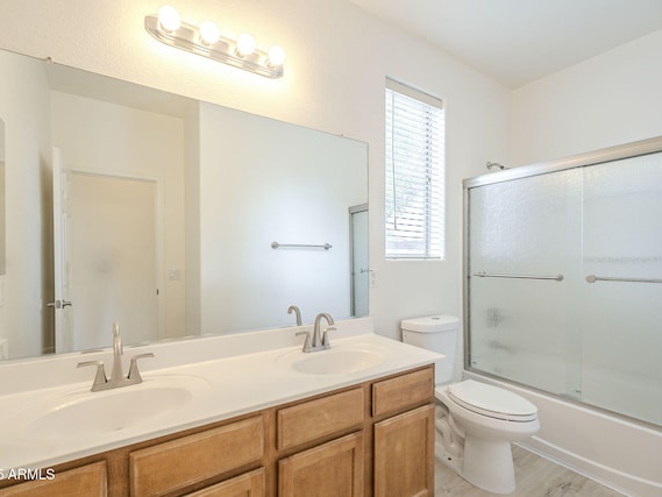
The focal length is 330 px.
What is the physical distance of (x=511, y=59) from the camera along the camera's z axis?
241cm

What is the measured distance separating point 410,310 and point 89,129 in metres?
1.86

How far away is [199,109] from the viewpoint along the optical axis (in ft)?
4.75

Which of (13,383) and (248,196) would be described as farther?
(248,196)

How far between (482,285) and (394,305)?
0.87m

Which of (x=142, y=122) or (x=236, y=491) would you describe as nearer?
(x=236, y=491)

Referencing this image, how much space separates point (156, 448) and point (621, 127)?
314 centimetres

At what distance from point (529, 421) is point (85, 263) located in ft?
6.75

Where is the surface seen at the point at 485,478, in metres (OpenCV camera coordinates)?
(0.81, 1.20, 1.69)

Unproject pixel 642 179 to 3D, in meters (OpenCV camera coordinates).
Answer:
(1.76, -0.39, 1.79)

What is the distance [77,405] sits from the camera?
1.03 meters

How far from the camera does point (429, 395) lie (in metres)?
1.47

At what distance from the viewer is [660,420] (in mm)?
1650

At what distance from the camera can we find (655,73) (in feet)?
6.79

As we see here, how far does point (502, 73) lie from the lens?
2.61 meters

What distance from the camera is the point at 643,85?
83.6 inches

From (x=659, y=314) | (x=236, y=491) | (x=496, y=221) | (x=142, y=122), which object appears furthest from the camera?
(x=496, y=221)

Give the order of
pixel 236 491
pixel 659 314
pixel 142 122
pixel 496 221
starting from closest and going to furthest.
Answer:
pixel 236 491 → pixel 142 122 → pixel 659 314 → pixel 496 221

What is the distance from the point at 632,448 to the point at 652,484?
0.16 m

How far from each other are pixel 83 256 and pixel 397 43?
207 centimetres

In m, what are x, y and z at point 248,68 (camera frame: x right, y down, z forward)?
(-0.38, -0.83, 1.52)

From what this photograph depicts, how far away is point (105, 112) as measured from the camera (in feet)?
4.16

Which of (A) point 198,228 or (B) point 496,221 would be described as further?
(B) point 496,221
